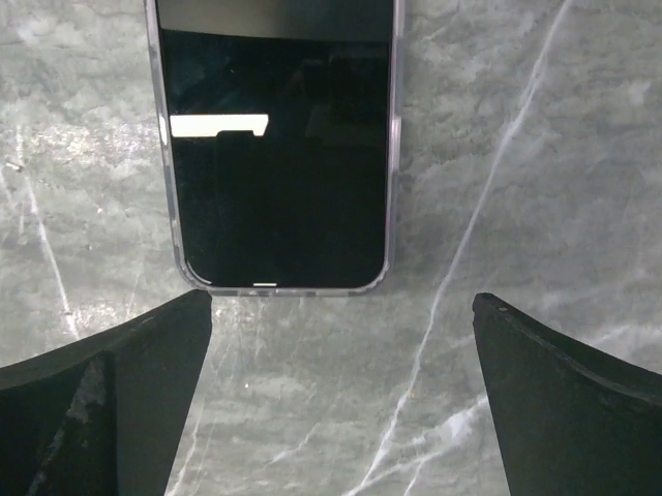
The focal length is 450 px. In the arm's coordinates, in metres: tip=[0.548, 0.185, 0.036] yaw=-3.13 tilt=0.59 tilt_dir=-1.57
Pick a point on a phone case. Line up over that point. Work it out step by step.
Phone case: pixel (395, 80)
Where the gripper would land: (340, 290)
Error right in the image ~ 0.018 m
Error up in the image ~ 0.071 m
Image right, in the arm's axes = (cos(yaw), sin(yaw)) = (cos(-3.13), sin(-3.13)) = (-1.000, -0.012)
Image up, in the arm's axes = (-sin(yaw), cos(yaw)) = (0.012, -1.000)
Move = error right * image right + error up * image up = 0.018 * (-1.000, -0.012) + 0.071 * (0.012, -1.000) = (-0.017, -0.071) m
Target = tip + move = (0.548, 0.185) + (-0.017, -0.071) = (0.531, 0.114) m
Length of the move = sqrt((-0.017)**2 + (-0.071)**2) = 0.073 m
Already lined up (within 0.02 m)? 0.073 >= 0.02, so no
